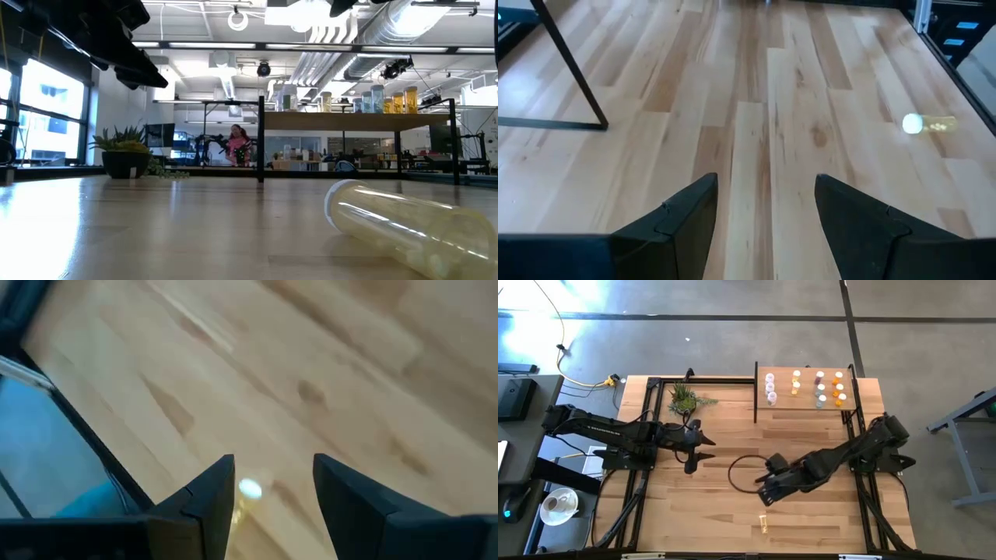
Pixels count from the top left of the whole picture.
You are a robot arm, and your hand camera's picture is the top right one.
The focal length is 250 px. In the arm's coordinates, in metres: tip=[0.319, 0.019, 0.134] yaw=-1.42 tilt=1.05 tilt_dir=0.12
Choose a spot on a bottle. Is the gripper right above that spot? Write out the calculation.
Bottle: pixel (928, 124)
Spot straight below the gripper: (751, 269)
Offset right in the image ≈ 0.248 m
Offset up in the image ≈ 0.188 m
Image right, in the arm's axes = (cos(yaw), sin(yaw)) = (cos(-1.42), sin(-1.42)) = (0.150, -0.989)
Image up, in the arm's axes = (-sin(yaw), cos(yaw)) = (0.989, 0.150)
Move = offset right × image right + offset up × image up = 0.248 × (0.150, -0.989) + 0.188 × (0.989, 0.150) = (0.223, -0.217) m
Goal = tip + move = (0.319, 0.019) + (0.223, -0.217) = (0.542, -0.198) m
Length of the move = √(0.223² + (-0.217)²) = 0.311 m
Lined up (within 0.02 m)? 0.311 ≥ 0.02, so no
